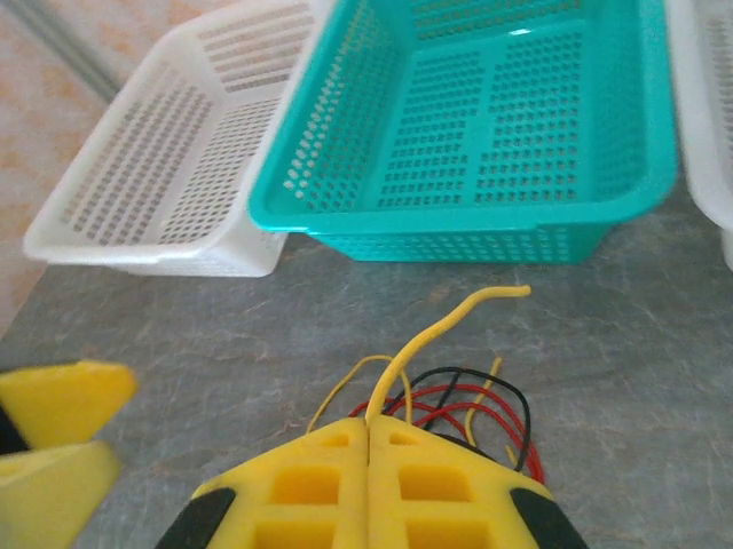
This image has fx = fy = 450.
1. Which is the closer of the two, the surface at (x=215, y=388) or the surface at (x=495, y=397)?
surface at (x=495, y=397)
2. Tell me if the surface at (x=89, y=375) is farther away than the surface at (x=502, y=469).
yes
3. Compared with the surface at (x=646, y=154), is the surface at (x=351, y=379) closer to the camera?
no
